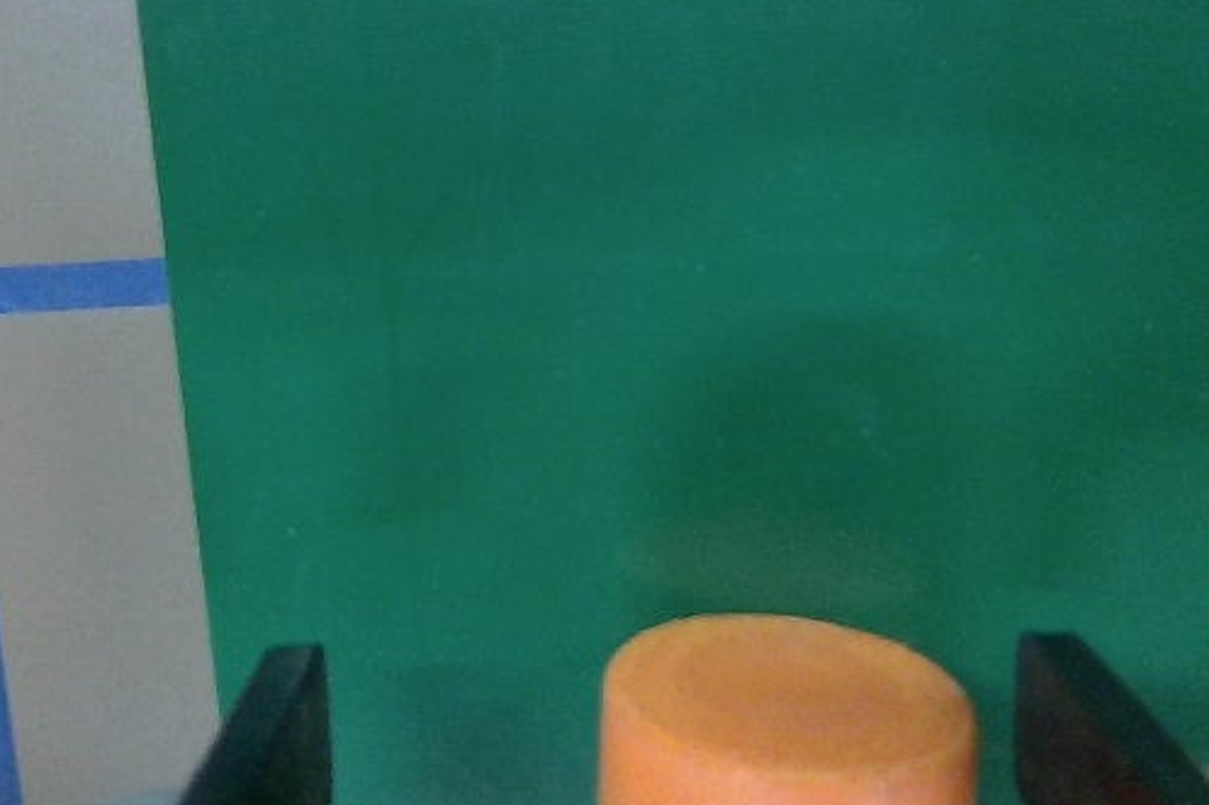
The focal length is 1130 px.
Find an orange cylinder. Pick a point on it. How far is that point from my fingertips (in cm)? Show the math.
Where the fingertips would meet: pixel (664, 665), depth ≈ 16.0 cm
Orange cylinder: pixel (752, 725), depth ≈ 13.4 cm
Ahead = object depth - fingertip depth = 13.4 - 16.0 = -2.6 cm
Right of the fingertips ≈ 0.9 cm
Down from the fingertips ≈ -0.2 cm
Distance = √(ahead² + right² + down²) = √((-2.6)² + 0.9² + (-0.2)²) = 2.8 cm
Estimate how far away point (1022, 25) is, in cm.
14.7
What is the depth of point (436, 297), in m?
0.16
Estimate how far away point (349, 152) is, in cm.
15.7
